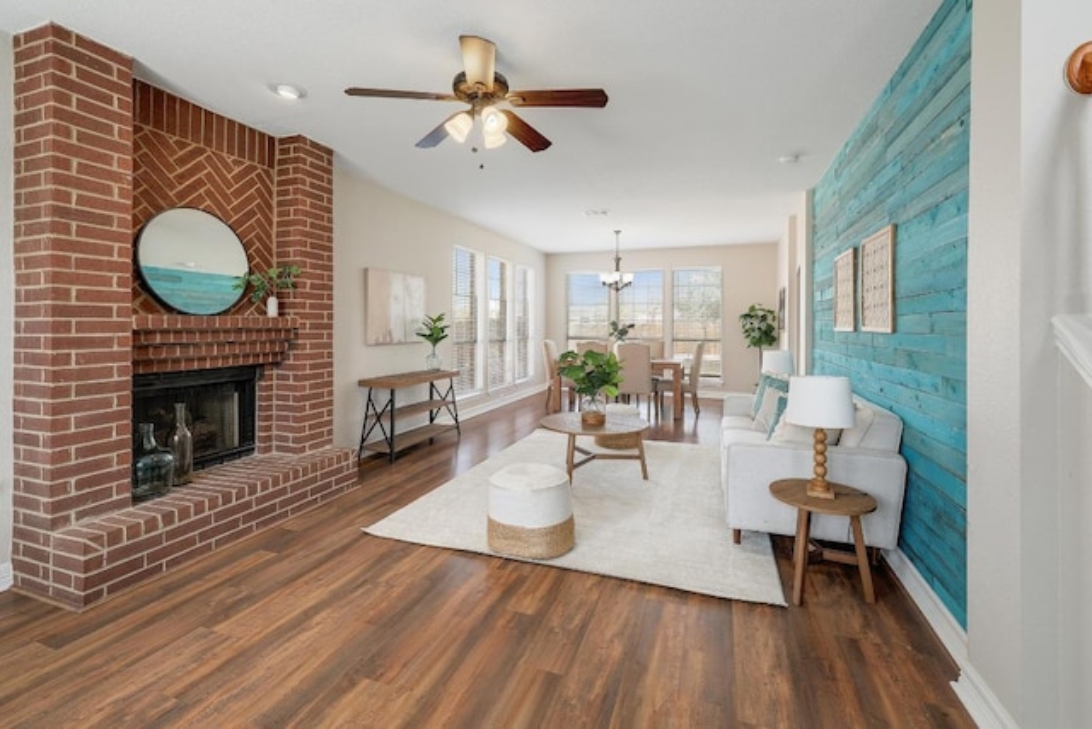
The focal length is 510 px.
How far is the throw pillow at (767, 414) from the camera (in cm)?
374.6
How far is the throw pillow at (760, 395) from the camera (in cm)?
402.3
